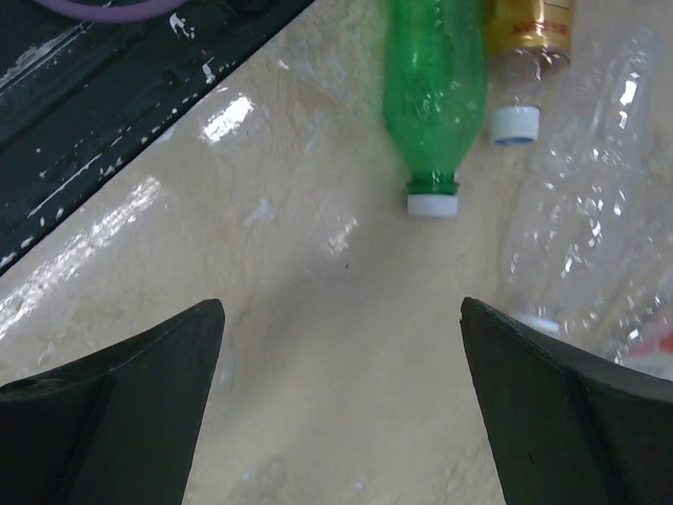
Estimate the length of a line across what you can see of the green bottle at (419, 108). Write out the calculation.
Real span ≈ 6.1 cm
Edges: (383, 108), (485, 108)
Span in pixels = 485 − 383 = 102 px
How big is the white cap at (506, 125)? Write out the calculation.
Real span ≈ 2.9 cm
Edges: (489, 125), (538, 125)
Span in pixels = 538 − 489 = 49 px
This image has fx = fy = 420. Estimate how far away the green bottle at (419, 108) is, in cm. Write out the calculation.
Distance from the camera = focal length × real span ÷ span in pixels = 420 × 6.1 ÷ 102 = 25.1 cm
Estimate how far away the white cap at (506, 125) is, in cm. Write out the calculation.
Distance from the camera = focal length × real span ÷ span in pixels = 420 × 2.9 ÷ 49 = 24.9 cm
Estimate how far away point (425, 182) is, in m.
0.24
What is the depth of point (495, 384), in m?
0.12
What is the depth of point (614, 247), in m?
0.30
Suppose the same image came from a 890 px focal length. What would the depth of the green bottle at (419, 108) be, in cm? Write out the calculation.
Distance from the camera = focal length × real span ÷ span in pixels = 890 × 6.1 ÷ 102 = 53.2 cm
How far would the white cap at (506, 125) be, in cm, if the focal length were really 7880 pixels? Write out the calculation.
Distance from the camera = focal length × real span ÷ span in pixels = 7880 × 2.9 ÷ 49 = 466.4 cm
